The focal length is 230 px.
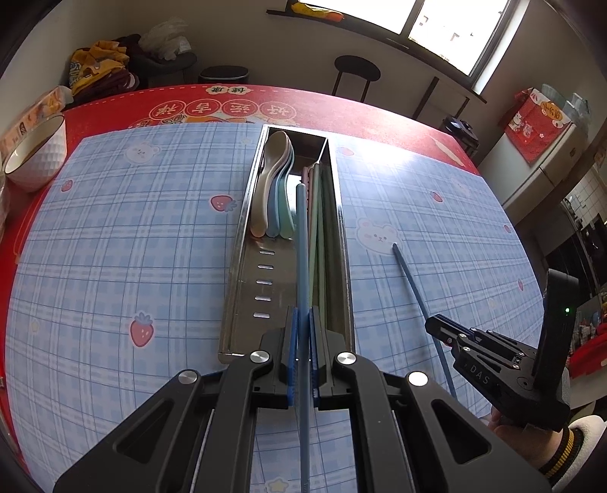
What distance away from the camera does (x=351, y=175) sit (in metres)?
0.326

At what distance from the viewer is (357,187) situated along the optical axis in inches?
12.41

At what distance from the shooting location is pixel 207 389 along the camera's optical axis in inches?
2.62

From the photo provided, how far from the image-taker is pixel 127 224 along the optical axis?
0.672ft

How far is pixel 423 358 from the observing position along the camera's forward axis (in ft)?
0.678

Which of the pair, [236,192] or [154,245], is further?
[236,192]

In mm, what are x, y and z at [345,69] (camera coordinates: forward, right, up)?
(910, 221, 933)

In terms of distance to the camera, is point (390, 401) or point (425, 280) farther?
point (425, 280)

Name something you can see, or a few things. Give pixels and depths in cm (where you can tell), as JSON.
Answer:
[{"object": "blue chopstick", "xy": [302, 243]}, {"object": "red cloth", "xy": [228, 99], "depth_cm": 38.3}, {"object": "long steel utensil tray", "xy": [243, 243], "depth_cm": 18.6}, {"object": "mat", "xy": [114, 235], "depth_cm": 19.4}, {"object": "black stool", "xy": [357, 72], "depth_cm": 91.0}, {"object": "white bowl", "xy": [36, 152]}]

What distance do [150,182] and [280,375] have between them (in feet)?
0.914

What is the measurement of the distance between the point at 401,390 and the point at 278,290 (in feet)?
0.518

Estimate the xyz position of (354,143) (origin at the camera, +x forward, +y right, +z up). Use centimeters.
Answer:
(38.0, 9.4, 19.5)

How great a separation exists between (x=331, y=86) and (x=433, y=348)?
1306 millimetres

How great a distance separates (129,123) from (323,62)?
1049 mm

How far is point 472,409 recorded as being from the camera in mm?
180

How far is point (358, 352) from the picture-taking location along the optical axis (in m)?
0.198

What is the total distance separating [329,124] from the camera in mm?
397

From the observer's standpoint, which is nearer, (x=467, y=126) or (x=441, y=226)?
(x=441, y=226)
